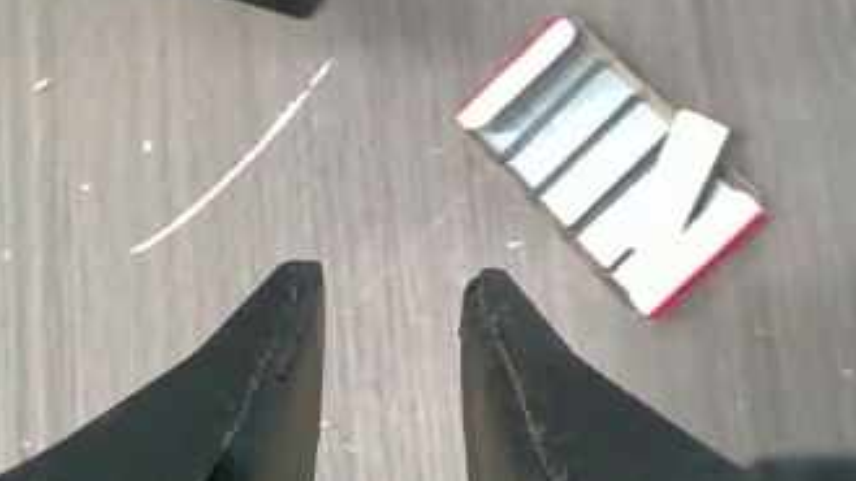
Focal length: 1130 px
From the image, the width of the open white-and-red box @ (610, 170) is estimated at 4.1cm.
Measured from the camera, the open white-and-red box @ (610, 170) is 28.4cm away.
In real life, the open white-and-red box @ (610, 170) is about 7.2cm long.
